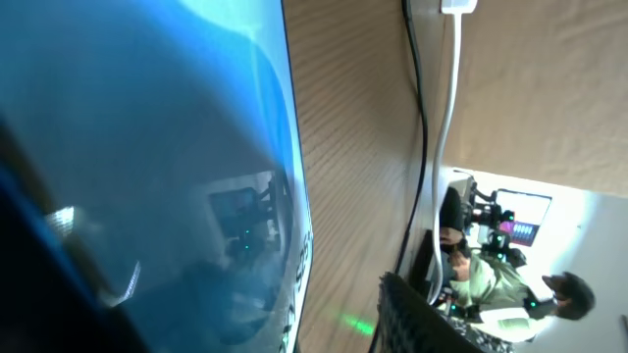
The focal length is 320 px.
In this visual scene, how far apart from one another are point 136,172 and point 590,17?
0.77 metres

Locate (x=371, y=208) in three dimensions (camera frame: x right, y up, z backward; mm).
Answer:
(35, -20, -209)

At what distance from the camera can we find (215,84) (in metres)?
0.07

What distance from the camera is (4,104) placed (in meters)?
0.04

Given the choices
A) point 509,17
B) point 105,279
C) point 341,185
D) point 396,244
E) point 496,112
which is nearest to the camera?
point 105,279

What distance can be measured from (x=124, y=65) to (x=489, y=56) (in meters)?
0.76

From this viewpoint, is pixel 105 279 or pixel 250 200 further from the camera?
pixel 250 200

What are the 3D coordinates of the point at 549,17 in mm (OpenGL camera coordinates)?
(428, 295, -581)

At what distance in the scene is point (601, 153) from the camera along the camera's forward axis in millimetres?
642

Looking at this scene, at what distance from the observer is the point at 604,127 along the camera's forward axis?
0.62 m

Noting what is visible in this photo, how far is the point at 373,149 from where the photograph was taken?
18.9cm

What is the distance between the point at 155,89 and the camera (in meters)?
0.06

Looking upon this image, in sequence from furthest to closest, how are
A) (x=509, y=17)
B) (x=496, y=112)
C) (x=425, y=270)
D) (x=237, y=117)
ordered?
(x=496, y=112)
(x=509, y=17)
(x=425, y=270)
(x=237, y=117)

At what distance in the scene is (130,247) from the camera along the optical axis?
62 millimetres

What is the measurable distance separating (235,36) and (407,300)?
77 millimetres

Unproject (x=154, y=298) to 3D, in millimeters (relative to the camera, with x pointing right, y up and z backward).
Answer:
(-35, -26, -67)

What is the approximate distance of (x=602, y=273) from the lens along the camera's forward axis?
2.60 metres

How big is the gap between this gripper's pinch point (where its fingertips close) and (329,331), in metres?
0.10

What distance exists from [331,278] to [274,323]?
55mm

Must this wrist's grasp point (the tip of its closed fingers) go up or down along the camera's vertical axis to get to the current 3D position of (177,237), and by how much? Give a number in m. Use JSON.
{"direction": "up", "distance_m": 0.020}

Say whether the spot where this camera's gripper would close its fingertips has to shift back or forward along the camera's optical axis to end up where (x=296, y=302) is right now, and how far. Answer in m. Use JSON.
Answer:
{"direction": "forward", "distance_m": 0.034}

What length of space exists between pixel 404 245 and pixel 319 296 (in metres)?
0.20

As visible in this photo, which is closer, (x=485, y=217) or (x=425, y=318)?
(x=425, y=318)

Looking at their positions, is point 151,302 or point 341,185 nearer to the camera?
point 151,302

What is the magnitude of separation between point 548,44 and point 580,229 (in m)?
2.77

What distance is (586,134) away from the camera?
63.9 cm

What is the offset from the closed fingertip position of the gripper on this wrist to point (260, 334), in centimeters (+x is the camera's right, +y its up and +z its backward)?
(-1.8, -1.9, -1.1)
